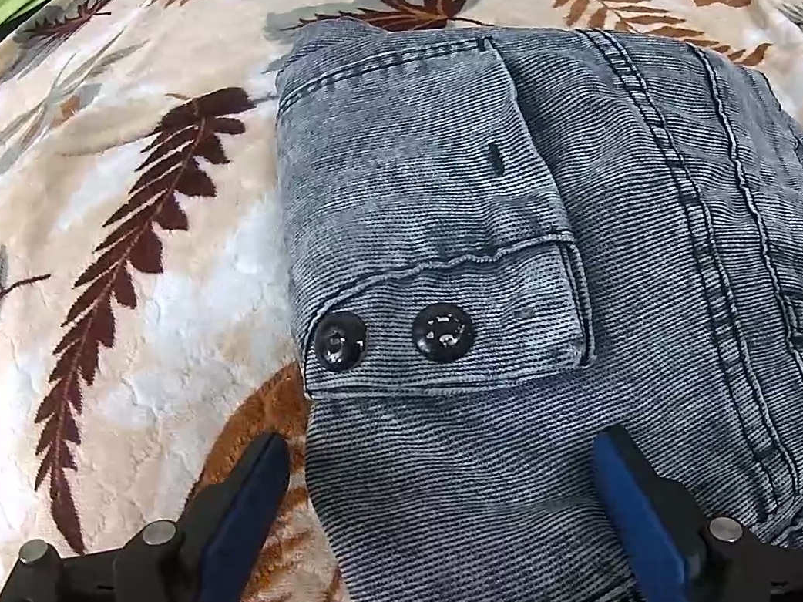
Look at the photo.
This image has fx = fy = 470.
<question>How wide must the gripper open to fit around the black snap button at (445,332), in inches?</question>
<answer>0.6 in</answer>
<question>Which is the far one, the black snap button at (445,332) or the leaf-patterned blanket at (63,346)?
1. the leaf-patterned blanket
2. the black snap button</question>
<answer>1. the leaf-patterned blanket</answer>
